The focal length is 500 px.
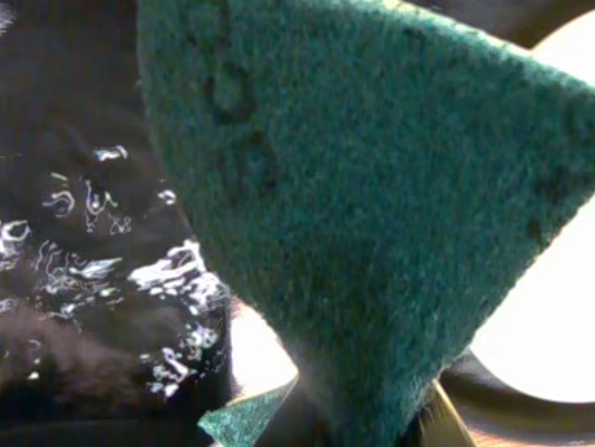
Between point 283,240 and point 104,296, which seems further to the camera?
point 104,296

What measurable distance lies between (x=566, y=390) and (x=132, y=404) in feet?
0.69

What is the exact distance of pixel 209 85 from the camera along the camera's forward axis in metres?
0.07

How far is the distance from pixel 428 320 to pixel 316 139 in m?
0.03

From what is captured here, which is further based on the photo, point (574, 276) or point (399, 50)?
point (574, 276)

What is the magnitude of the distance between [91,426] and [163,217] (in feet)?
0.29

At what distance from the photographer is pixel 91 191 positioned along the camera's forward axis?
0.612ft

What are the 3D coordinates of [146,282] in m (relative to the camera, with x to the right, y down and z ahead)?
(-0.056, 0.022, 0.199)

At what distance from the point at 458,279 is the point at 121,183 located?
0.15m

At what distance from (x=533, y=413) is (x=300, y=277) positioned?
23.8 centimetres

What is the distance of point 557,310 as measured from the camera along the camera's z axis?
23.6 cm

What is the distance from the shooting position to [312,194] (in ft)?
0.22

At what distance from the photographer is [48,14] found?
0.17m

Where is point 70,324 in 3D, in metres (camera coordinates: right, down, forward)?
(-0.083, 0.037, 0.199)

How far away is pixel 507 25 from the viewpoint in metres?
0.19

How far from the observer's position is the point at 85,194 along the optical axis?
0.19 metres

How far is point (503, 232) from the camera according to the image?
0.06 m

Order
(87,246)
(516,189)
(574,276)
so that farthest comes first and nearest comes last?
(574,276) > (87,246) > (516,189)

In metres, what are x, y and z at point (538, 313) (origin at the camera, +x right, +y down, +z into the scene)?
(0.118, 0.044, 0.235)

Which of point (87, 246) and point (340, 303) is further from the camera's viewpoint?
point (87, 246)

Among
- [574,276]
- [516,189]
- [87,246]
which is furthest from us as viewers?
[574,276]

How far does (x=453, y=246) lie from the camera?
0.06 m

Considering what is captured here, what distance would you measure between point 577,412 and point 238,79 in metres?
0.28
